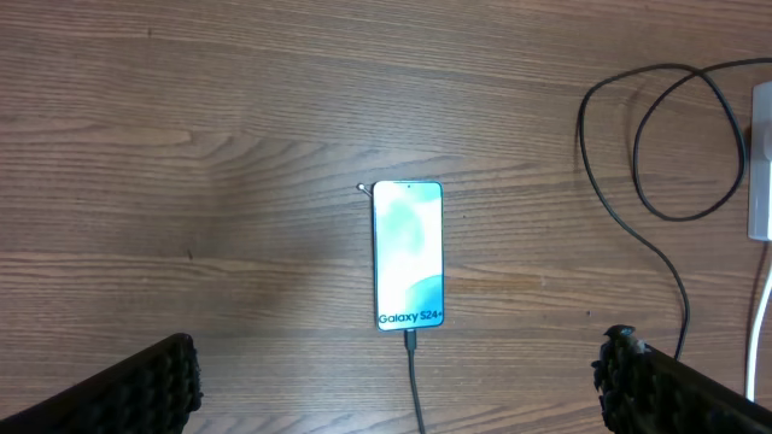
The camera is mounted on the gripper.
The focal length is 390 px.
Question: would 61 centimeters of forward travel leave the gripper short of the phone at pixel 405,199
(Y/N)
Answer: N

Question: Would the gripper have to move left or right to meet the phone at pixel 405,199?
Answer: Right, that's it.

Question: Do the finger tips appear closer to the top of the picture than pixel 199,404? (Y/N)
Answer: Y.

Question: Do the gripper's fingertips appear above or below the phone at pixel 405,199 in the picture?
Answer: The gripper's fingertips appear below the phone at pixel 405,199 in the picture.

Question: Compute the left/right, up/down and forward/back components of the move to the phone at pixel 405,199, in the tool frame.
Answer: Move 2.0 centimeters to the right, 9.2 centimeters down and 30.8 centimeters forward.

